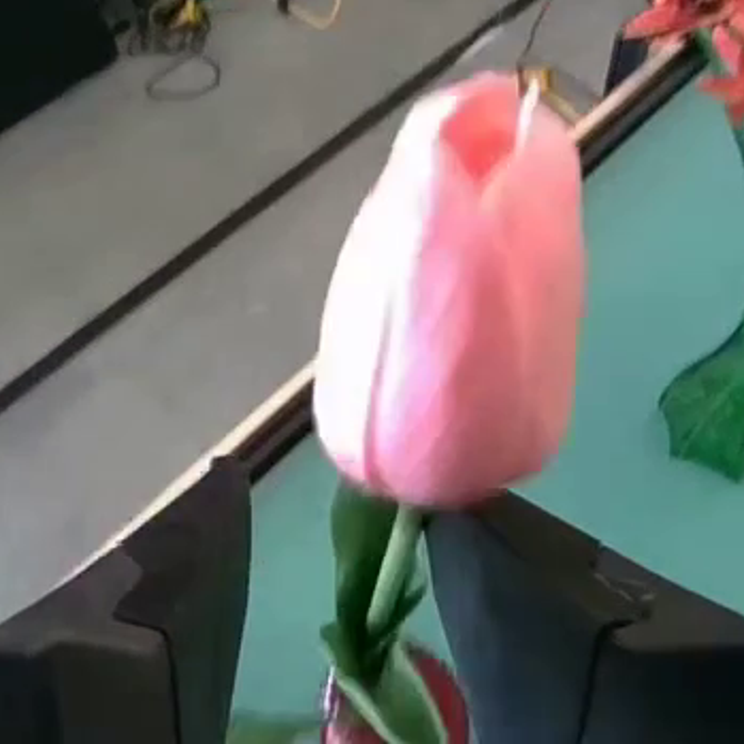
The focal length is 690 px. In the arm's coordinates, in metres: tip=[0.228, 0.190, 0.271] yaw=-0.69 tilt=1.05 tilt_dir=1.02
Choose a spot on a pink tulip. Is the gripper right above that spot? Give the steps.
Pink tulip: pixel (450, 297)
Spot straight below the gripper: (338, 486)
Gap right in the image ≈ 0.018 m
Gap up in the image ≈ -0.002 m
Image right, in the arm's axes = (cos(yaw), sin(yaw)) = (cos(-0.69), sin(-0.69)) = (0.771, -0.637)
Image up, in the arm's axes = (-sin(yaw), cos(yaw)) = (0.637, 0.771)
Move = gap right × image right + gap up × image up = 0.018 × (0.771, -0.637) + (-0.002) × (0.637, 0.771) = (0.013, -0.013) m
Goal = tip + move = (0.228, 0.190) + (0.013, -0.013) = (0.241, 0.177) m
Length of the move = √(0.013² + (-0.013)²) = 0.018 m
Lined up (within 0.02 m)? 0.018 < 0.02, so yes
